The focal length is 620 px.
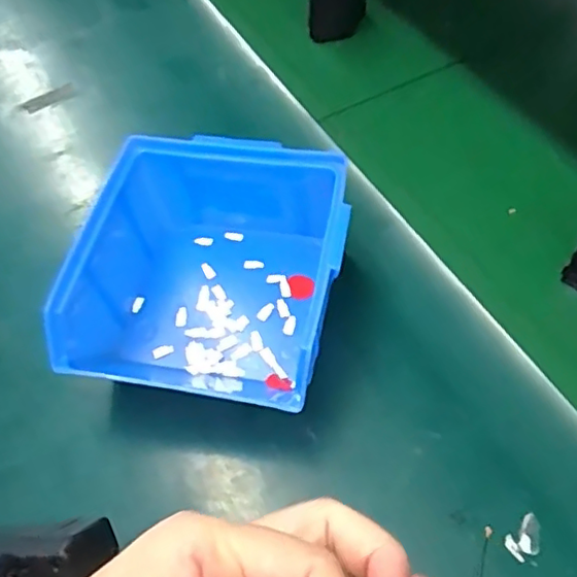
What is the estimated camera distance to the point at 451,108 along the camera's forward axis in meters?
0.44

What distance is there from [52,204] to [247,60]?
0.18 metres

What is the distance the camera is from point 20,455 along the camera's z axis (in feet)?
1.01

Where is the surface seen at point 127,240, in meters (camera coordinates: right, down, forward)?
(-0.096, -0.028, 0.374)

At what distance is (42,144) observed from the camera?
1.463 ft

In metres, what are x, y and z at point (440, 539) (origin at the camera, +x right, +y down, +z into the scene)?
(0.066, 0.109, 0.268)

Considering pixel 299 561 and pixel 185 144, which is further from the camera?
pixel 185 144

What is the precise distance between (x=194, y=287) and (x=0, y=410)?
0.395ft

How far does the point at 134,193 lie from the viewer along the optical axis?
364mm

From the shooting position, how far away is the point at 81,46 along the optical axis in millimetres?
511

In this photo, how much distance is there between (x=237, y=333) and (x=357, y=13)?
0.985 ft

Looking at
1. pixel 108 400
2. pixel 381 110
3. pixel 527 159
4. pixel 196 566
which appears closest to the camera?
pixel 196 566

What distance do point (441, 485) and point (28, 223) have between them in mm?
293

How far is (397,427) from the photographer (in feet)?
0.96

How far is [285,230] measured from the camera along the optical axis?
0.37 m

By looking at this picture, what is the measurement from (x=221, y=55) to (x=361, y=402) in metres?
0.31

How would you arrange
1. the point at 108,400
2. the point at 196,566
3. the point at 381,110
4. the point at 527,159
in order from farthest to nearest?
the point at 381,110 > the point at 527,159 > the point at 108,400 > the point at 196,566

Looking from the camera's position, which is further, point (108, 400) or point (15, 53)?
point (15, 53)

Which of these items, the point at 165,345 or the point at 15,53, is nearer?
the point at 165,345

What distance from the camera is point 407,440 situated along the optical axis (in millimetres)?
288

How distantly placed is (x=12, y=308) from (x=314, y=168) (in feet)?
0.62

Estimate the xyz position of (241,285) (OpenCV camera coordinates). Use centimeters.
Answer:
(-2.6, -0.1, 35.2)

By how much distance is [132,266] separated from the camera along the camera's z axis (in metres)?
0.36
